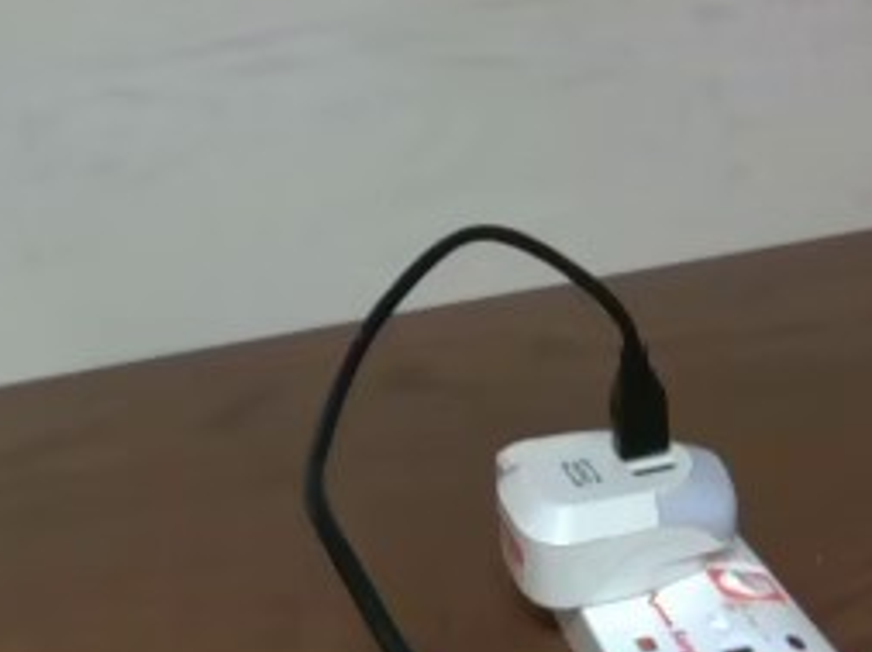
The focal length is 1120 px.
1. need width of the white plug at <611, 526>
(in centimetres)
Measured across, the white plug at <611, 526> comes to 6.9 centimetres.
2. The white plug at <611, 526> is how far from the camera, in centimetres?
The distance between the lens and the white plug at <611, 526> is 33.0 centimetres.
